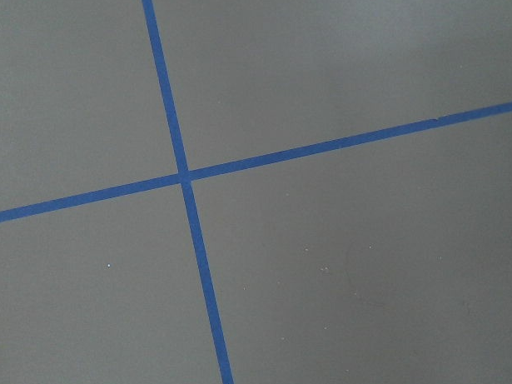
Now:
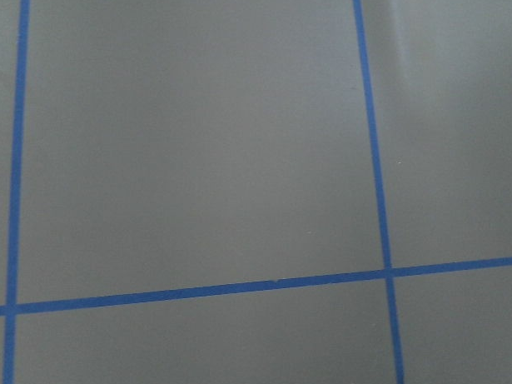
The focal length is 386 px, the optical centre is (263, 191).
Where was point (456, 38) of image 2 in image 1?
out of view
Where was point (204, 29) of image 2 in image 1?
out of view
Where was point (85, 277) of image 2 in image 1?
[249, 137]
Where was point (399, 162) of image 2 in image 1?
out of view
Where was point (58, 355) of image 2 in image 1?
[239, 214]
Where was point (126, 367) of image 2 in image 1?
[306, 219]
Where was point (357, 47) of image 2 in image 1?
out of view
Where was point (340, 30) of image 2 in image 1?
out of view
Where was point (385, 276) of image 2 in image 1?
out of view
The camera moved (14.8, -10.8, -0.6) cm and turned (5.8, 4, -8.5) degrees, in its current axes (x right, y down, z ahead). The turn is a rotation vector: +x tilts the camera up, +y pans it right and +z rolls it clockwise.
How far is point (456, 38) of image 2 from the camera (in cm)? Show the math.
Match in image 1: out of view, so can't triangulate
Depth ≈ 51.1 cm
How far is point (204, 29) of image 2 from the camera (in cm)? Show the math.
Match in image 1: out of view, so can't triangulate
Depth ≈ 46.1 cm
